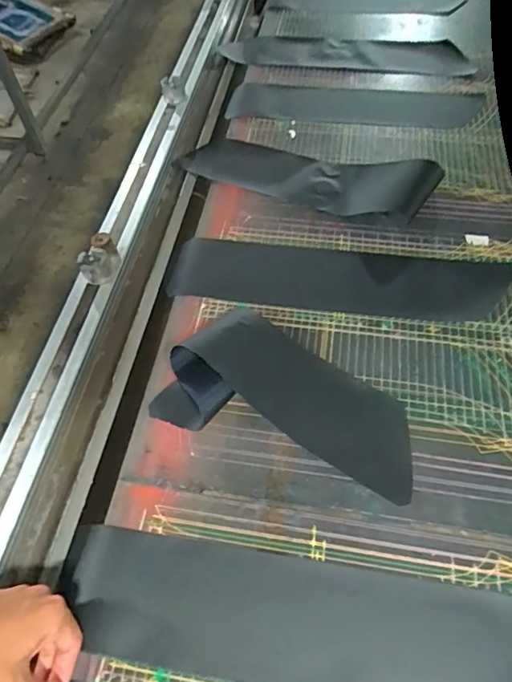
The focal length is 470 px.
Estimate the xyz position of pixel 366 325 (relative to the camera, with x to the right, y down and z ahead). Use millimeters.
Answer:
(133, -19, 569)

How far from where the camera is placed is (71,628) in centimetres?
39.3

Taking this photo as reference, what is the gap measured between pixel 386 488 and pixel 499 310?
26.2cm

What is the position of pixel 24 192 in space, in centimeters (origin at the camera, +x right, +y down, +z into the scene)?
(-83.7, -53.5, 170.8)

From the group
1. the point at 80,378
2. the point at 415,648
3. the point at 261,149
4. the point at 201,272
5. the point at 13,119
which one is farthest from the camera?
the point at 13,119

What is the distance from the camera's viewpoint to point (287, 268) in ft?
2.02

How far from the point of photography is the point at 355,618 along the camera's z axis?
42.0 cm

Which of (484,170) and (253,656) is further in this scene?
(484,170)

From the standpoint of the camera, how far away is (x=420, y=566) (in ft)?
1.43

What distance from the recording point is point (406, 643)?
0.41 meters

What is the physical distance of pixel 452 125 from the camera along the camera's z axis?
0.73 meters

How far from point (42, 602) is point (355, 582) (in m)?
0.27

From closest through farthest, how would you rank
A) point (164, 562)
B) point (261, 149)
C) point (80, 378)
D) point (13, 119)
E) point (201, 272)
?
point (164, 562), point (80, 378), point (201, 272), point (261, 149), point (13, 119)

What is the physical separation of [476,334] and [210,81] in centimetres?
58.0

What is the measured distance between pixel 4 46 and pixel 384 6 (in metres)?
1.65

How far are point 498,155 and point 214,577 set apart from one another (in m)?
0.68

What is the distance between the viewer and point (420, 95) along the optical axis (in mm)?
775

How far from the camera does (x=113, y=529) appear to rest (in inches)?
18.38

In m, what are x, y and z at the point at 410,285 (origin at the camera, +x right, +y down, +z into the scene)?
(0.193, -0.070, 0.590)

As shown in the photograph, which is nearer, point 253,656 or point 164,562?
point 253,656

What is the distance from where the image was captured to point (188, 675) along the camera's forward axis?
0.40m

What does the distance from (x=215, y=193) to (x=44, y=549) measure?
0.50m

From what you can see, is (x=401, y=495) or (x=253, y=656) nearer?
(x=253, y=656)
